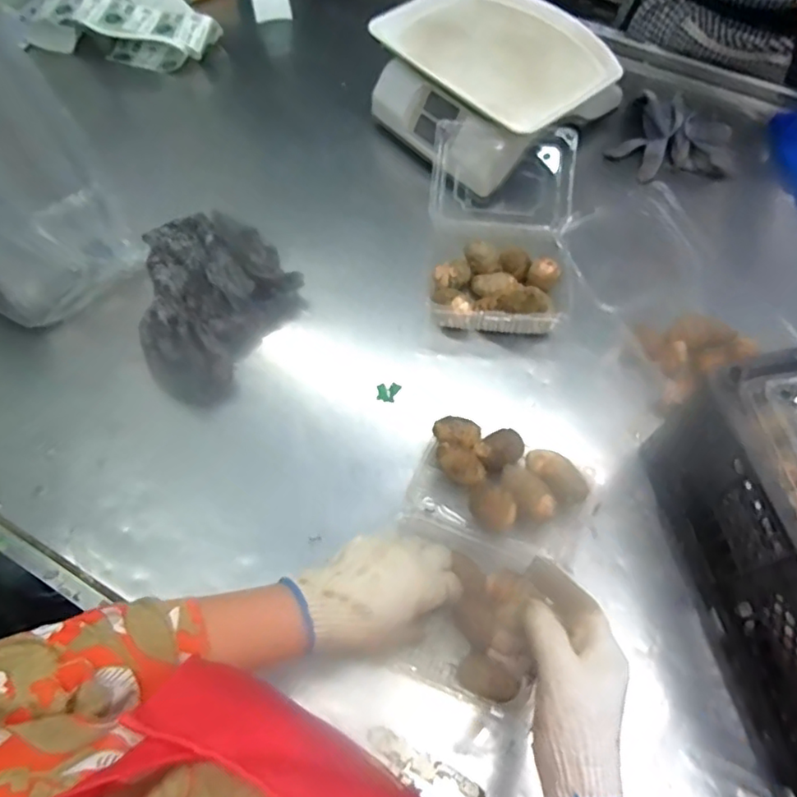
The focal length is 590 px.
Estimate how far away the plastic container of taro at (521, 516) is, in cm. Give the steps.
Edges: (418, 464), (580, 531)
Real span ≈ 17.6 cm
Apparent span = √((580 - 418)² + (531 - 464)²) = 175 px
Distance = focal length × real span / apparent span = 590 × 17.6 / 175 = 59.3 cm
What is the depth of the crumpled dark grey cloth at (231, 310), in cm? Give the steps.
Edges: (214, 211), (214, 405)
Real span ≈ 23.6 cm
Apparent span = 405 - 211 = 194 px
Distance = focal length × real span / apparent span = 590 × 23.6 / 194 = 71.8 cm
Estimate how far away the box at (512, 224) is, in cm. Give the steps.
Edges: (481, 123), (481, 332)
Real span ≈ 25.6 cm
Apparent span = 332 - 123 = 209 px
Distance = focal length × real span / apparent span = 590 × 25.6 / 209 = 72.3 cm
